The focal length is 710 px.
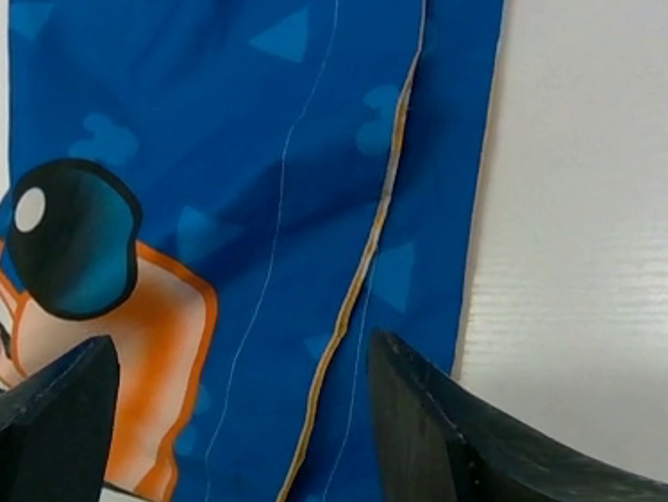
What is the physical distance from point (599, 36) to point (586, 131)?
4.0 cm

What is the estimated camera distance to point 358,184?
1.071ft

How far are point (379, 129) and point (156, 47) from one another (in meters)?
0.138

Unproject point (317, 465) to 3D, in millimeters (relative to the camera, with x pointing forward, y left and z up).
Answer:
(318, 8, -97)

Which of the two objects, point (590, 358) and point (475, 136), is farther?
point (475, 136)

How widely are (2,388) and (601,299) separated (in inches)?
11.01

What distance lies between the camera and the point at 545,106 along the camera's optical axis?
1.006 ft

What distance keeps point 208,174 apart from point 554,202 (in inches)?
6.15

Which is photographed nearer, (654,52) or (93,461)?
(93,461)

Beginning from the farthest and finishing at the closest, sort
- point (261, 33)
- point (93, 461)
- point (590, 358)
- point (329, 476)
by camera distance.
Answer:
point (261, 33), point (329, 476), point (590, 358), point (93, 461)

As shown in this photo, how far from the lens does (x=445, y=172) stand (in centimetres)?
31.8

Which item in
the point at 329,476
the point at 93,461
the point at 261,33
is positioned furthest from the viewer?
the point at 261,33

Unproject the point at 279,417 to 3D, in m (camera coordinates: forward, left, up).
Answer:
(0.328, 0.026, -0.077)

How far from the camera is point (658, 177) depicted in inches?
11.29

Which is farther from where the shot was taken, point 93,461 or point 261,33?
point 261,33

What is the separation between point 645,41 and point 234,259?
0.648 ft

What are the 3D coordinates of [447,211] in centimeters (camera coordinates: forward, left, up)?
(31.5, -4.9, 1.7)

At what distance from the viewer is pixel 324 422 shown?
0.321m

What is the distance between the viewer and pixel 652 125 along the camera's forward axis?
29.0 centimetres

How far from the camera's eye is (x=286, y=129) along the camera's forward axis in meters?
0.336

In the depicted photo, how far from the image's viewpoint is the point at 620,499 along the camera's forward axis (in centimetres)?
6.6

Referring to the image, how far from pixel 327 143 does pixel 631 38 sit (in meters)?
0.132

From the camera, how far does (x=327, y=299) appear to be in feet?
1.085
